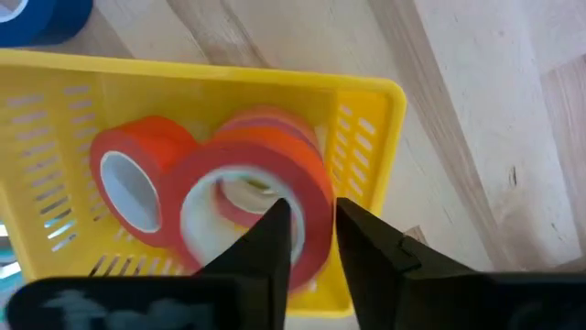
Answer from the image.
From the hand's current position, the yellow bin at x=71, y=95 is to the left.
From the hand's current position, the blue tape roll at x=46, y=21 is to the left.
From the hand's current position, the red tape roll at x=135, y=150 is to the left.
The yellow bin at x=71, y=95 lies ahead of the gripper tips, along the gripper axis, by 4.3 centimetres.
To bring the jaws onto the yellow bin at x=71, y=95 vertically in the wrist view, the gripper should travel 3.8 centimetres up.
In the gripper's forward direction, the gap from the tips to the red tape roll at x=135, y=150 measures 2.6 centimetres.
